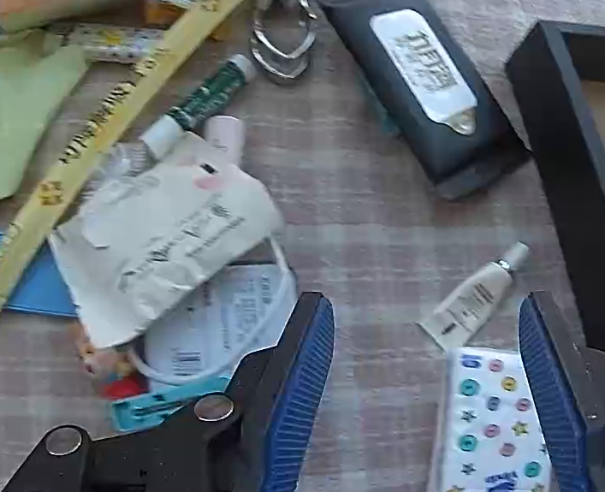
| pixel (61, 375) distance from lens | 22.3 cm |
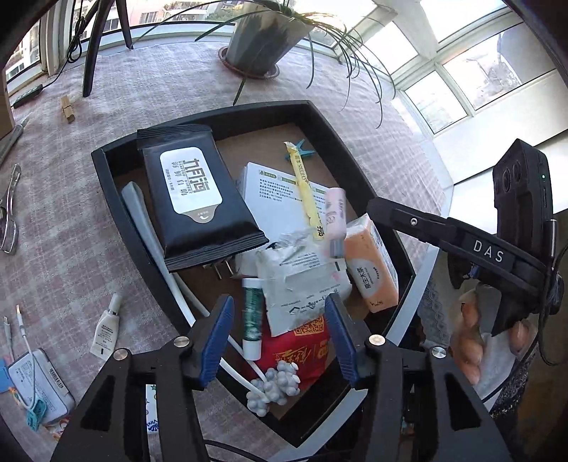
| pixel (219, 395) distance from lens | 17.6 cm |
